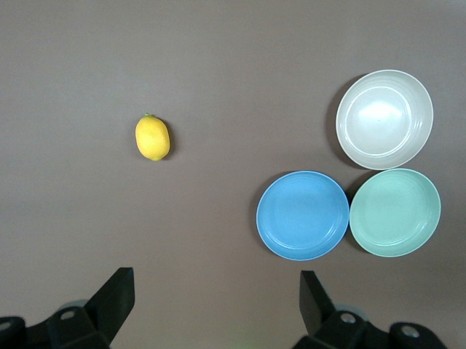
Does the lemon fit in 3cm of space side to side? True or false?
false

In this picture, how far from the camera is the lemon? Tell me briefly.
Close to 51.7cm.

